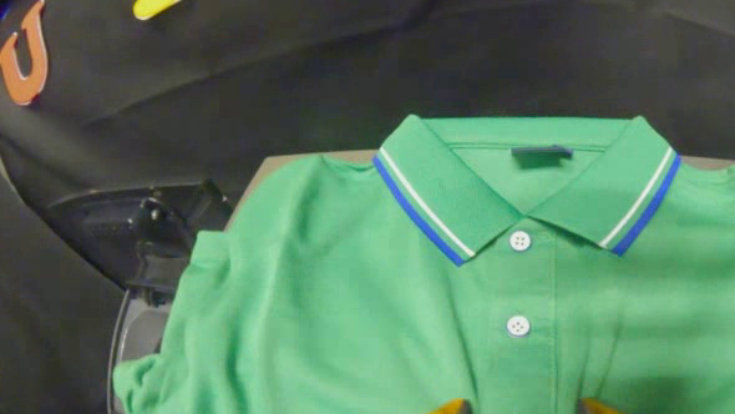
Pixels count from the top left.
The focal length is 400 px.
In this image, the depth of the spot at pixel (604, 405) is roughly 9 cm.
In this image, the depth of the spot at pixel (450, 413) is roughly 11 cm.
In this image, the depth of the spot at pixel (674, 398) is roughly 8 cm.
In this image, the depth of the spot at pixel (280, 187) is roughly 22 cm.
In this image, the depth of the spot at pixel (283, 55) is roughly 56 cm.
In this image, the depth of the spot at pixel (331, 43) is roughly 54 cm.
